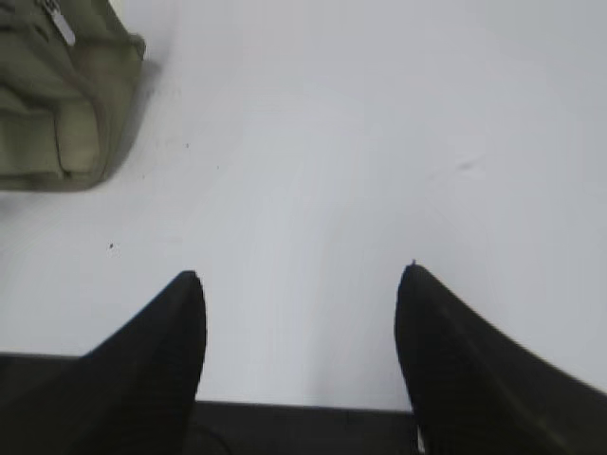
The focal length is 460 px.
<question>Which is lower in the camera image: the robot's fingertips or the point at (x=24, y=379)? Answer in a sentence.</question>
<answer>The point at (x=24, y=379) is lower in the camera image.</answer>
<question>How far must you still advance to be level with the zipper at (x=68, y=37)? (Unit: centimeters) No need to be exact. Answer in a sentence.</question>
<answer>Only counting the approach direction, the zipper at (x=68, y=37) is forward of the fingertip plane by 22 centimeters.</answer>
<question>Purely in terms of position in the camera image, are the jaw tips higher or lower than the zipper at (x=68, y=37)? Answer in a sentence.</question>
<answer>The jaw tips are lower in the camera image.</answer>
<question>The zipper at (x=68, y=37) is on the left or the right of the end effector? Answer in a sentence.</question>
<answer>In the photo, the zipper at (x=68, y=37) is found to the left of the gripper.</answer>
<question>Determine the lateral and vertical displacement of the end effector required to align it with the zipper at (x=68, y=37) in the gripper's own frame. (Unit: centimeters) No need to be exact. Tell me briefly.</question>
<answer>Shift 14 centimeters to the left and 5 centimeters up.</answer>
